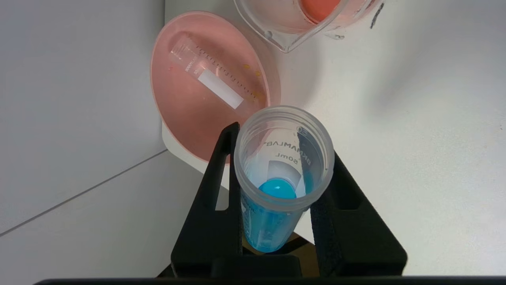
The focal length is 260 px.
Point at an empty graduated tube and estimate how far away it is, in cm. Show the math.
Pixel: (211, 75)
Edges: (208, 88), (225, 67)
Apparent span = √((225 − 208)² + (88 − 67)²) = 27 px
Physical span ≈ 2.9 cm
Distance = focal length × physical span ÷ apparent span = 260 × 2.9 ÷ 27 = 27.9 cm
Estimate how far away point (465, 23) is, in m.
0.19
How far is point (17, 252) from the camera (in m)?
0.30
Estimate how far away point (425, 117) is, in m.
0.23
